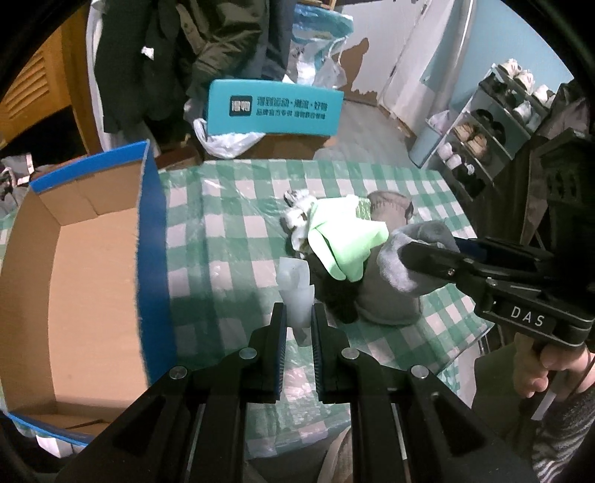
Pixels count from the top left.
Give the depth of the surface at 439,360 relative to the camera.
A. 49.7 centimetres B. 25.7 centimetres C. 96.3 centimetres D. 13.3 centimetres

B.

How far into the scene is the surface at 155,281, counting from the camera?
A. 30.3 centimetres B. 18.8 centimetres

B.

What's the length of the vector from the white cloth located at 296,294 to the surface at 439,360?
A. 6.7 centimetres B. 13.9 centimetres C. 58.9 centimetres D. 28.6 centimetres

D.

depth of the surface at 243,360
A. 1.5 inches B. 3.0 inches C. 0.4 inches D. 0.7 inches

B.

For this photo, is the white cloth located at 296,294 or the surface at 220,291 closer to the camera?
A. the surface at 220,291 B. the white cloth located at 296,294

B.

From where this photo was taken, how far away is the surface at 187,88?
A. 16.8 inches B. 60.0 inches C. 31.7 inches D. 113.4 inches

A.

